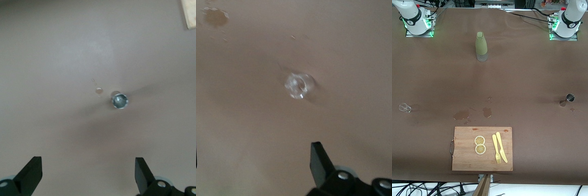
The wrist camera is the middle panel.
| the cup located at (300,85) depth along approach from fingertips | 0.310 m |
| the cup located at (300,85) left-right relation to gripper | Right |
